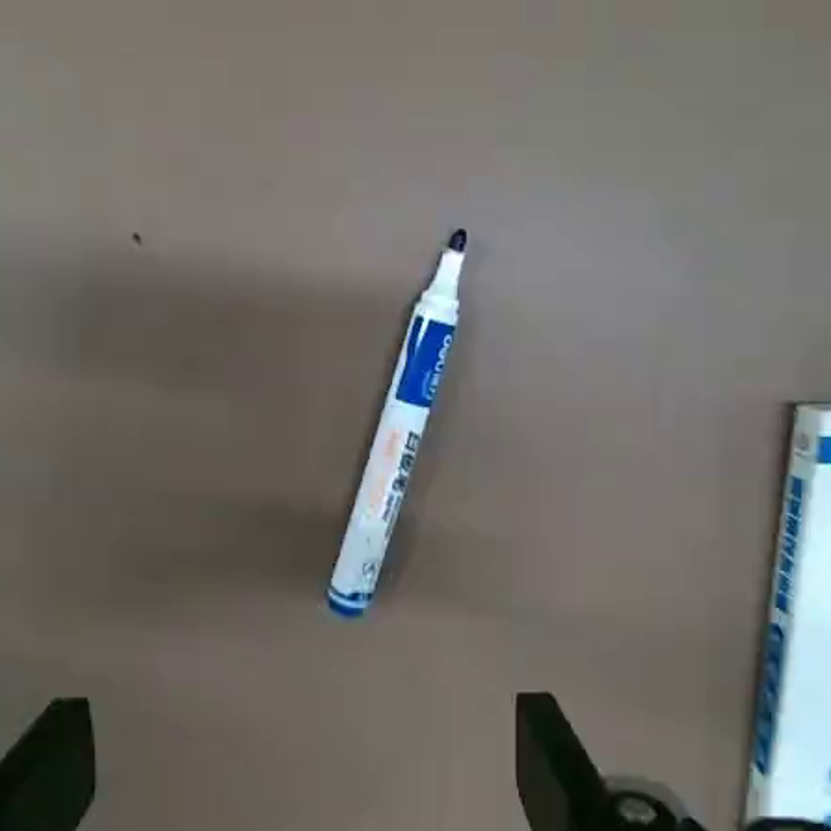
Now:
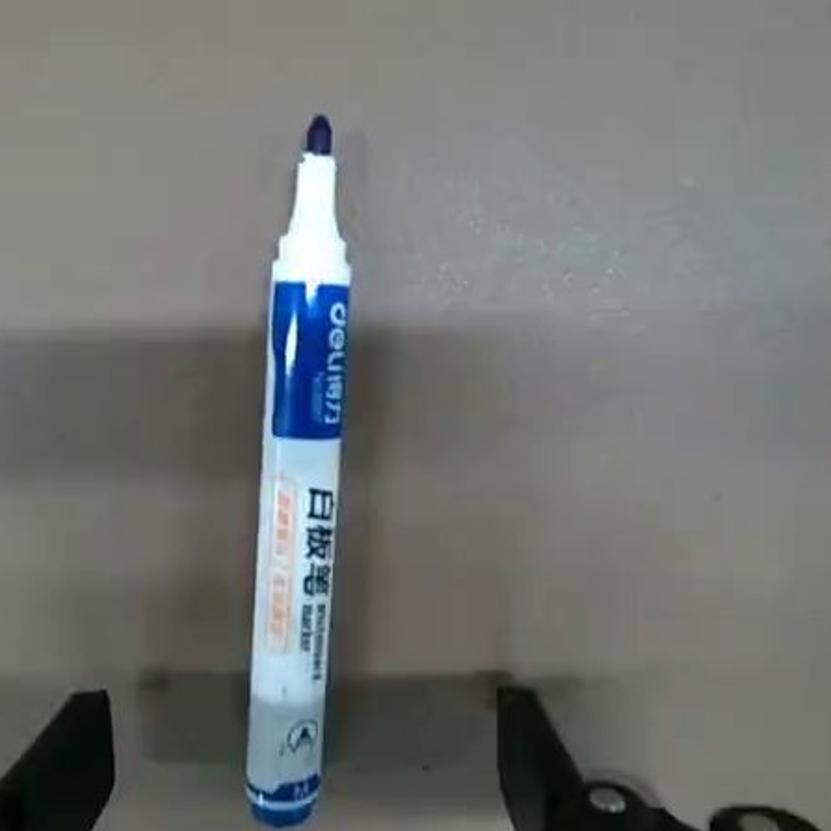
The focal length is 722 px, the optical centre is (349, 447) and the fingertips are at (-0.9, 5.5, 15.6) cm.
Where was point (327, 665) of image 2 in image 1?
[392, 533]
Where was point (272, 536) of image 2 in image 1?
[381, 451]
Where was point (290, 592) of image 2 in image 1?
[384, 485]
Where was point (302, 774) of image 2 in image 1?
[365, 589]
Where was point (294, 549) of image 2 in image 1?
[392, 462]
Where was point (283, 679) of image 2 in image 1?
[368, 533]
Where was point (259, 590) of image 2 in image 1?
[365, 478]
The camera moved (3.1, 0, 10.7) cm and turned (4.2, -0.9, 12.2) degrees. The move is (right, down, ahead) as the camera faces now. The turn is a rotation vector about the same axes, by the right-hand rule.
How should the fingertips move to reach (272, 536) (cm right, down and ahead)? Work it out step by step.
In image 1: (381, 451)
Lens distortion: small
With the camera's turn undone = (381, 451) rotated by (-4.2, 0.9, -12.2) degrees = (398, 496)
Shift in x = 398 - 272 = 126 px
Pixels from centre = 398 - 349 = 49 px
Depth = (focal length × move right - pixels from centre × move ahead) / shift = (722 × 3.1 - 49 × 10.7) / 126 = (2238.2 - 524.3) / 126 = 1713.9 / 126 = 13.6 cm
Right of the camera = (x - centre x) × depth / focal length = (272 - 349) × 13.6 / 722 = -1.5 cm
Down from the camera = (y - centre y) × depth / focal length = (536 - 447) × 13.6 / 722 = 1.7 cm
Offset = (right, down, depth) - fingertips = (-1.5, 1.7, 13.6) - (-0.9, 5.5, 15.6) = (-0.6, -3.8, -2.0) cm
Between the fingers? no
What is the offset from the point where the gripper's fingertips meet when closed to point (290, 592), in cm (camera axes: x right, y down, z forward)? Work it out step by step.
In image 1: (384, 485)
Lens distortion: small
With the camera's turn undone = (384, 485) rotated by (-4.2, 0.9, -12.2) degrees = (408, 528)
Shift in x = 408 - 290 = 118 px
Pixels from centre = 408 - 349 = 59 px
Depth = (focal length × move right - pixels from centre × move ahead) / shift = (722 × 3.1 - 59 × 10.7) / 118 = (2238.2 - 631.3) / 118 = 1606.9 / 118 = 13.6 cm
Right of the camera = (x - centre x) × depth / focal length = (290 - 349) × 13.6 / 722 = -1.1 cm
Down from the camera = (y - centre y) × depth / focal length = (592 - 447) × 13.6 / 722 = 2.7 cm
Offset = (right, down, depth) - fingertips = (-1.1, 2.7, 13.6) - (-0.9, 5.5, 15.6) = (-0.2, -2.8, -2.0) cm
Between the fingers? no
